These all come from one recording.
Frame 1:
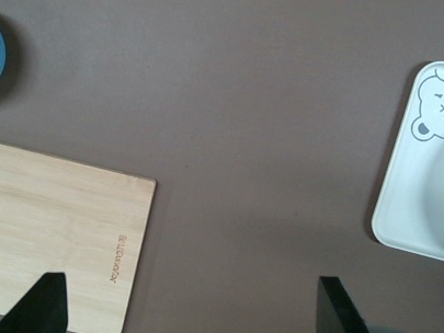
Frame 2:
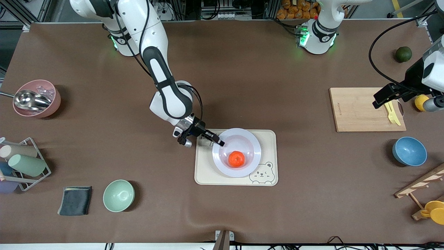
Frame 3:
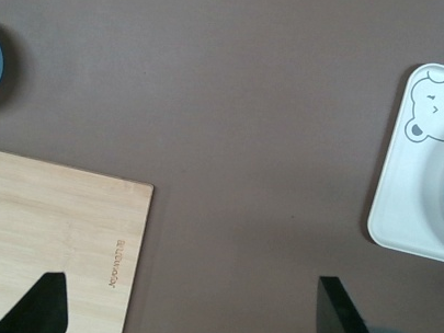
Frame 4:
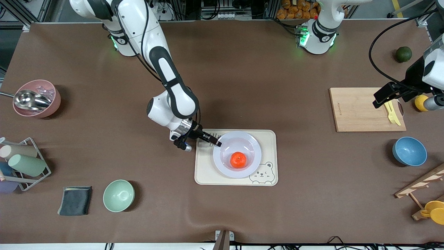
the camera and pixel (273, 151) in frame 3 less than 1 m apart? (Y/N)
Y

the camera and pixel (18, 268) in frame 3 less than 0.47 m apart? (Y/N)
N

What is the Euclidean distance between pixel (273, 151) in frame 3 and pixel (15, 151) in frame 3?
It comes to 0.364 m.

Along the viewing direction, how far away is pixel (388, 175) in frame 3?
Close to 0.602 m.

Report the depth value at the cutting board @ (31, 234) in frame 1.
I'd estimate 0.594 m.

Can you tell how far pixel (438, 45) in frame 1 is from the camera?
Roughly 0.575 m from the viewpoint.

